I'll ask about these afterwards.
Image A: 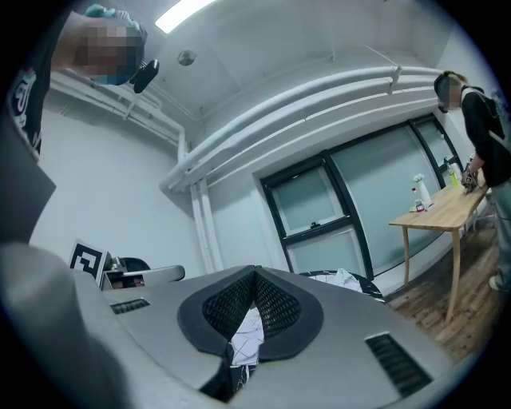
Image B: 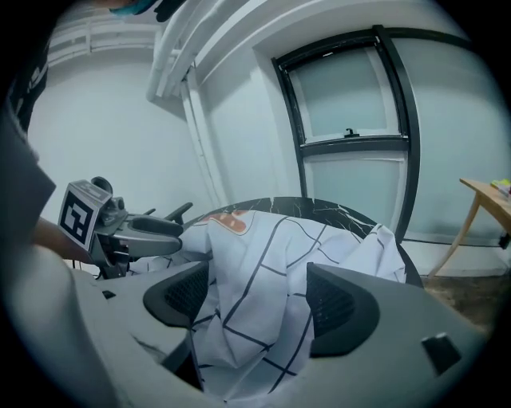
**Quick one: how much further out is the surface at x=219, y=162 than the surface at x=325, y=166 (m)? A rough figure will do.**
Approximately 0.30m.

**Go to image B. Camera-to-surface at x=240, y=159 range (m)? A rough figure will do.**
Approximately 1.06m.

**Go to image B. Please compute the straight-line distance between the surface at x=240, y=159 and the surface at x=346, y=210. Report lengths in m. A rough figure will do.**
Approximately 0.95m.

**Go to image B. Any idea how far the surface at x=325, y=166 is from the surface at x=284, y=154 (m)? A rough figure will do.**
Approximately 0.40m.

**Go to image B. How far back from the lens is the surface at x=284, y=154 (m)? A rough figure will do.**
Approximately 0.82m.

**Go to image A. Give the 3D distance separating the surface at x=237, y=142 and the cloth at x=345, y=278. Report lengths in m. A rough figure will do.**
Approximately 1.29m.

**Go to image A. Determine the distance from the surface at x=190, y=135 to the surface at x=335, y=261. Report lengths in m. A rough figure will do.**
Approximately 2.89m.

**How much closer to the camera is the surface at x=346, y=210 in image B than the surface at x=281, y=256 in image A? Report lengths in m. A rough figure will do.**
0.91m.

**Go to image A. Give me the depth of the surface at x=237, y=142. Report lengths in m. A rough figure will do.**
Approximately 1.11m.

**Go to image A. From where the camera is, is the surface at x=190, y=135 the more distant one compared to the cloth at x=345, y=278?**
Yes.

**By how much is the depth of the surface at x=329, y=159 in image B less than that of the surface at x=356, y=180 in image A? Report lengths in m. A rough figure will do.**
0.31m.

